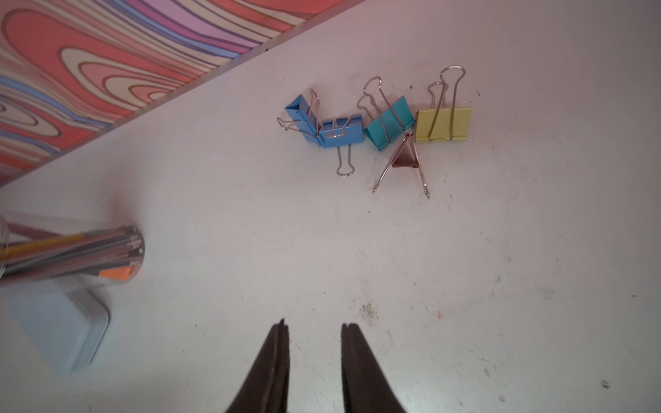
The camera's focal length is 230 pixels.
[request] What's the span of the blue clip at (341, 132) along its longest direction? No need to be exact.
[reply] 5cm
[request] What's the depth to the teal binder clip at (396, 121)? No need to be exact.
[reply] 27cm
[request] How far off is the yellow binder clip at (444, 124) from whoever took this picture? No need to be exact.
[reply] 25cm
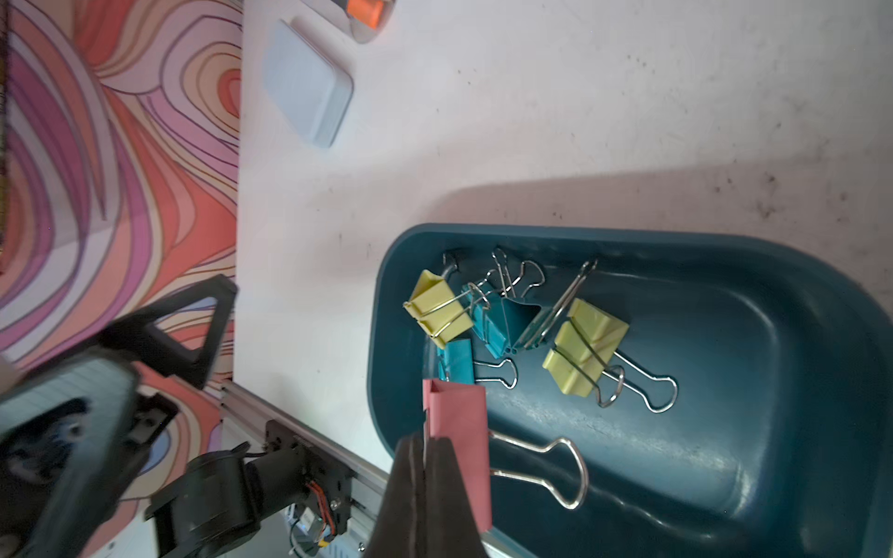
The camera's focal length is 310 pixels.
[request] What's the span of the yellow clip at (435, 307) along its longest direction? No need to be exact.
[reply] 5cm
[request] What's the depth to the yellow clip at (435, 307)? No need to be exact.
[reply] 23cm
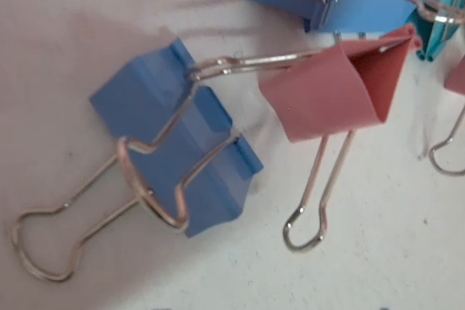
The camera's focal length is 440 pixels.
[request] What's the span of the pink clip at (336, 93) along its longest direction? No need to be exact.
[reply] 4cm
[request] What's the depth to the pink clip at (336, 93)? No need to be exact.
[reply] 13cm
